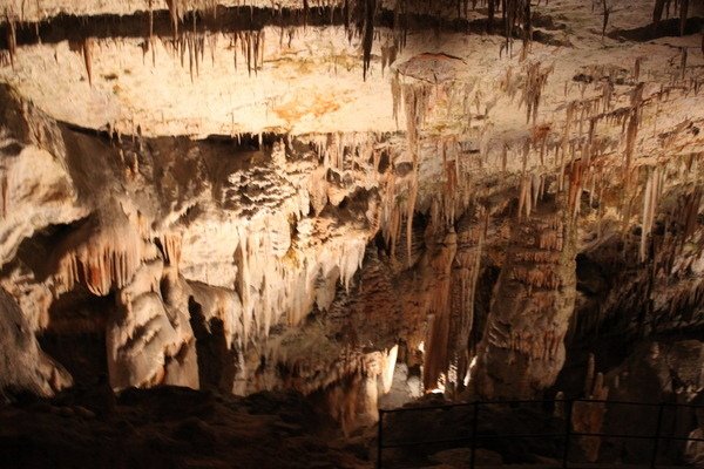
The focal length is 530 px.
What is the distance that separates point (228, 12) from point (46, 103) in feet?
9.22

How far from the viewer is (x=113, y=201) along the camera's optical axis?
6.23m

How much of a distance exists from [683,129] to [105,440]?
822cm

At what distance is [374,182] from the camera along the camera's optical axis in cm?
854

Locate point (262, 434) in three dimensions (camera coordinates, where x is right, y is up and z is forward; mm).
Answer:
(-733, -1633, 4305)

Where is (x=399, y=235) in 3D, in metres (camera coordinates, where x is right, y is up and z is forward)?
(0.97, -0.01, 10.78)

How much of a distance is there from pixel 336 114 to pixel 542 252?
208 inches

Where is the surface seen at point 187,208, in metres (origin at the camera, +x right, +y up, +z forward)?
(-2.17, 0.35, 6.93)

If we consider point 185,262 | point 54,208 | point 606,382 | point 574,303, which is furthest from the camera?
point 574,303

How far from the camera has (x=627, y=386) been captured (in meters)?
8.71

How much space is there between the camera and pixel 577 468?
378 centimetres

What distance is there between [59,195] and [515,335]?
8.20 meters

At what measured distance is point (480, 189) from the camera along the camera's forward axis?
10.3 m

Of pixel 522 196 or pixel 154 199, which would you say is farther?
pixel 522 196

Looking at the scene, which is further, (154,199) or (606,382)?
(606,382)

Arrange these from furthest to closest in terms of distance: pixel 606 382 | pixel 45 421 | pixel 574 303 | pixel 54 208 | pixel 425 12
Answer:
1. pixel 574 303
2. pixel 606 382
3. pixel 54 208
4. pixel 425 12
5. pixel 45 421

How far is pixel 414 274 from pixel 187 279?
4998 mm

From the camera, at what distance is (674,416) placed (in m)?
7.91

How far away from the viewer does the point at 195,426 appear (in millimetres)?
4039

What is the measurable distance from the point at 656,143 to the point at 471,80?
14.2ft

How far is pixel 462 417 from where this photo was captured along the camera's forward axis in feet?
23.5

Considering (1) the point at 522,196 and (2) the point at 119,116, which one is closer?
(2) the point at 119,116

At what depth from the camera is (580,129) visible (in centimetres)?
692
